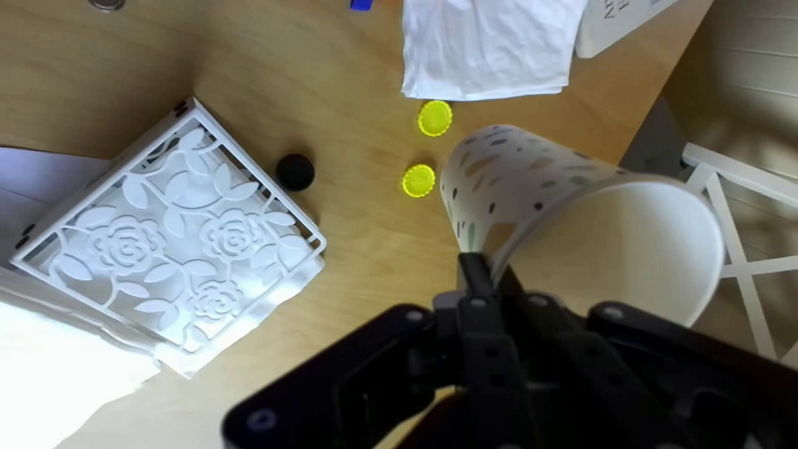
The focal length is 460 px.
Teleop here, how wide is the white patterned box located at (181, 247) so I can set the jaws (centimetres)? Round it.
Just about 17 centimetres.
